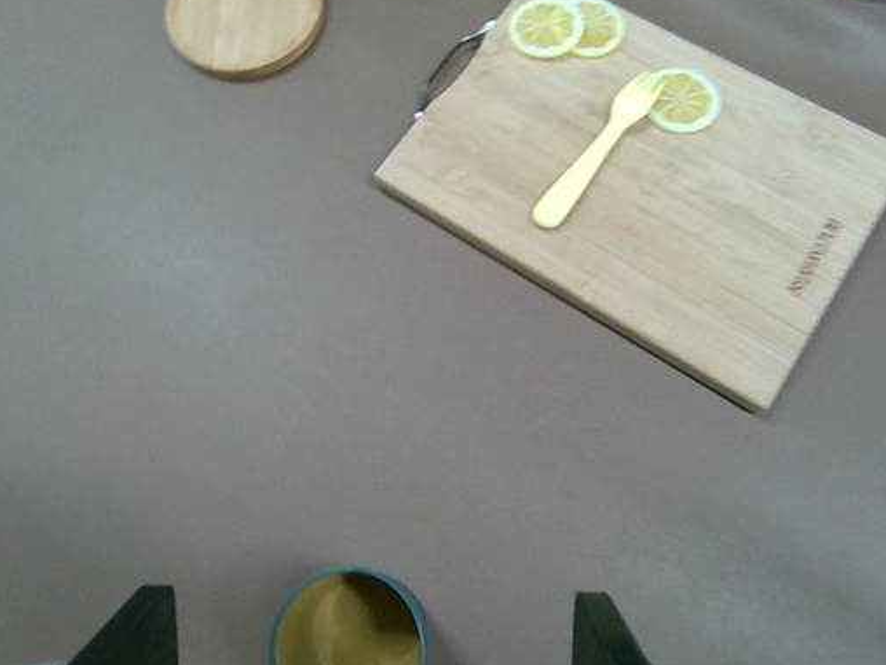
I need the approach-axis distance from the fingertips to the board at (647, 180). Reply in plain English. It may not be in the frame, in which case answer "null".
Around 35.5 centimetres to go.
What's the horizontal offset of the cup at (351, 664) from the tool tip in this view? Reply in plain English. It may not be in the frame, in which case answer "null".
That's 3.2 centimetres to the left.
